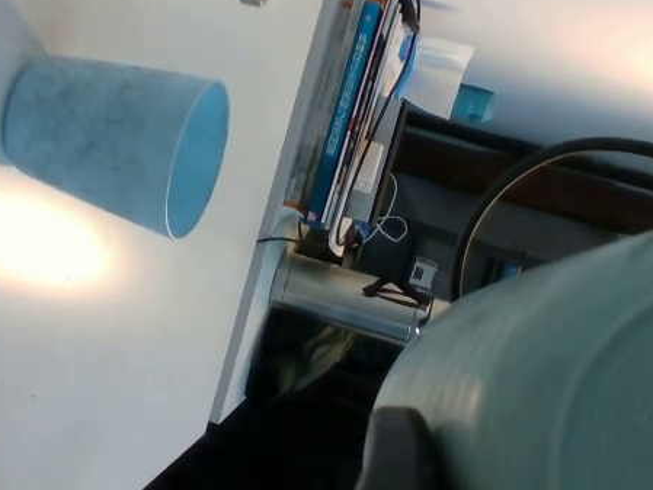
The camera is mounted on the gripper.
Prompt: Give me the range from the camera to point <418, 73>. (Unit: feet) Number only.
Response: 4.5

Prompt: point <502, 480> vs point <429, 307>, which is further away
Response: point <429, 307>

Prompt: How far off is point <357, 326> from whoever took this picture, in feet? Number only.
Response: 3.7

